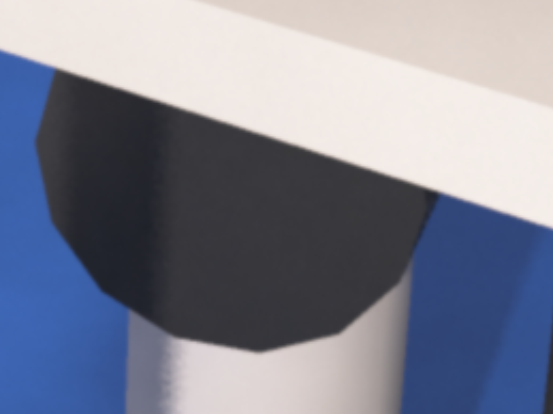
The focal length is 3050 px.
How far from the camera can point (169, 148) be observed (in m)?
0.676

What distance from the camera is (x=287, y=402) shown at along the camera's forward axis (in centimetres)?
71.9

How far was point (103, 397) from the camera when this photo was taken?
913 mm

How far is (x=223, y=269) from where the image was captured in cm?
68.7
